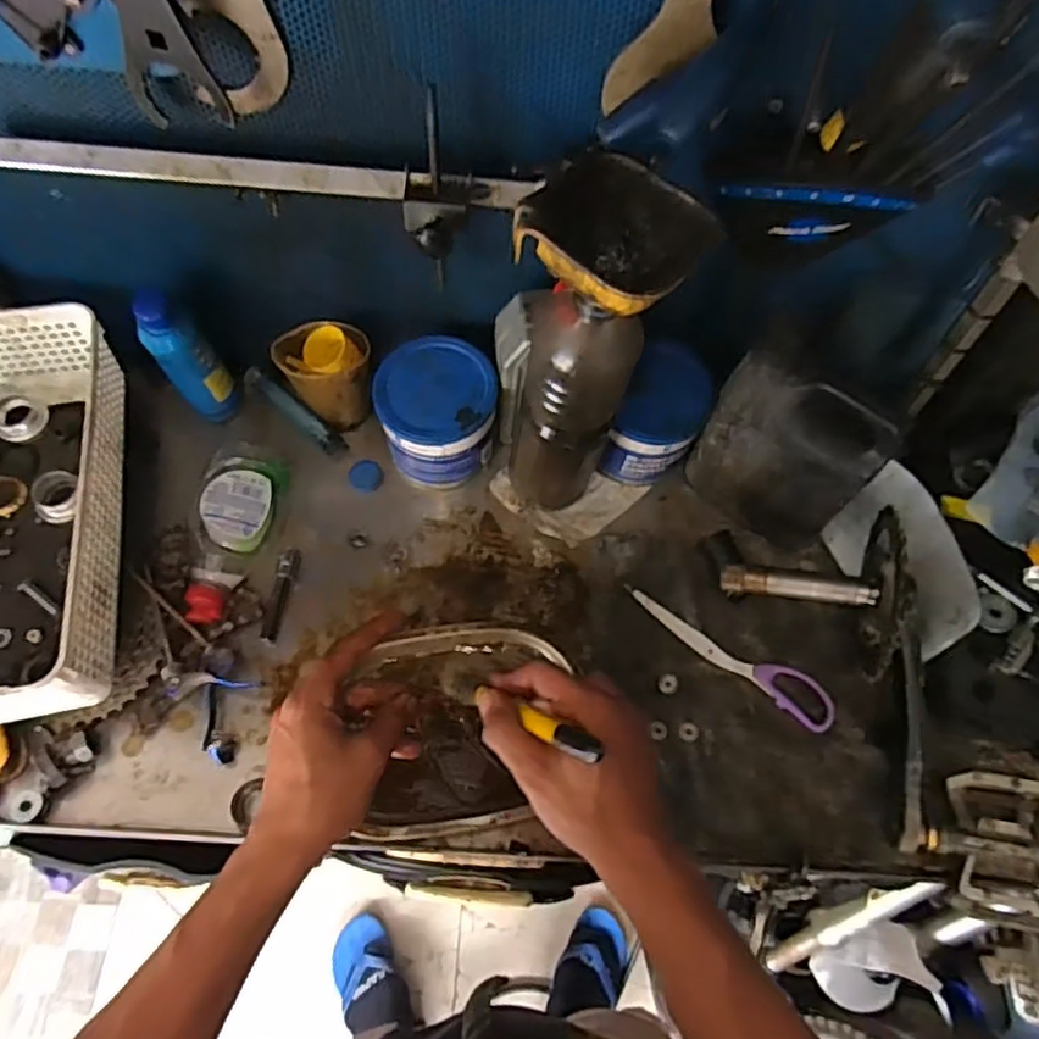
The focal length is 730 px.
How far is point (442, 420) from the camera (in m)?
0.60
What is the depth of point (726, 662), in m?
0.61
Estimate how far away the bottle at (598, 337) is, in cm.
53.6
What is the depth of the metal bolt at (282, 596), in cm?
63.3
